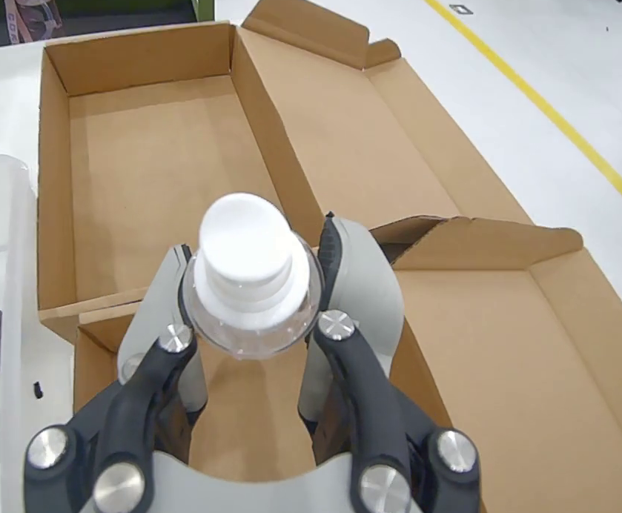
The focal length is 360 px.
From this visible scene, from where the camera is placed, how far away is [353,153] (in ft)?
1.154

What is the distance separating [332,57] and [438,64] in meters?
1.470

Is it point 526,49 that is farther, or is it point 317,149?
point 526,49

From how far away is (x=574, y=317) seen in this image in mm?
354

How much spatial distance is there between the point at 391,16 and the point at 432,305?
2066mm

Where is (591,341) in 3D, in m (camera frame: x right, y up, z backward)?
(0.259, -0.079, -0.344)

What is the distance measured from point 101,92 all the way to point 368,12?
1.887 m

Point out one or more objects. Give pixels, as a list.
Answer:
- small clear bottle (250, 275)

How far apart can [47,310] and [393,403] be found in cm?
23.0

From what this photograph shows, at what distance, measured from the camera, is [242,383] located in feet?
0.889

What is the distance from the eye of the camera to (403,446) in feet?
0.225

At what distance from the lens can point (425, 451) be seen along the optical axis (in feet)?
0.243

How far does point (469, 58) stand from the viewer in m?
1.738

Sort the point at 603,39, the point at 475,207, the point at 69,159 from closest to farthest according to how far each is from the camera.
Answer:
the point at 69,159, the point at 475,207, the point at 603,39

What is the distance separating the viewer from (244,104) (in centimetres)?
40.9

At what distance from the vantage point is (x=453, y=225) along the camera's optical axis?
0.834ft

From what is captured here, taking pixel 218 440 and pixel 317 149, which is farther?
pixel 317 149

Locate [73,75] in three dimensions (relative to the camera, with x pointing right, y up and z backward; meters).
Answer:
(-0.271, 0.208, -0.365)
